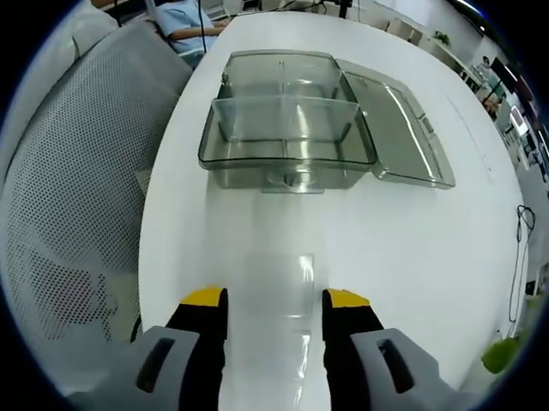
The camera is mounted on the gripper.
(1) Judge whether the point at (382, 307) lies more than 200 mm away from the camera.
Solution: nope
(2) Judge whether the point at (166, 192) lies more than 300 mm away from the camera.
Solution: nope
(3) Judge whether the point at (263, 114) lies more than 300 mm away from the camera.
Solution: nope
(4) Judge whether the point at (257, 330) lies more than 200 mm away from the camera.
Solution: nope
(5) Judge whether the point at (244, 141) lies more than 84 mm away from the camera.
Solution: yep
